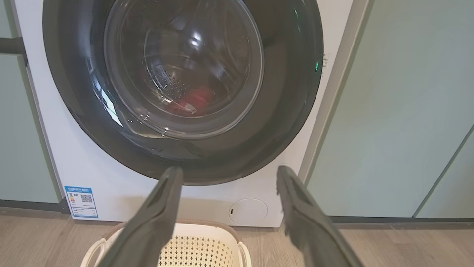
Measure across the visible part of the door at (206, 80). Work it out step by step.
True span ≈ 49.1 cm
Opposite edges: (54, 80), (320, 80)
Span in the image = 320 - 54 = 266 px
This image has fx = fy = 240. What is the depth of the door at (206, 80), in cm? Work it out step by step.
Distance = focal length · true span / span in the image = 240 · 49.1 / 266 = 44.3 cm
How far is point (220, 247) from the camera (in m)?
0.582
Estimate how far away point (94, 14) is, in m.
0.412
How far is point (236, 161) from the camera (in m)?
0.547
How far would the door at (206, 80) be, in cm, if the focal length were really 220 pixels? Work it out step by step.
Distance = focal length · true span / span in the image = 220 · 49.1 / 266 = 40.6 cm
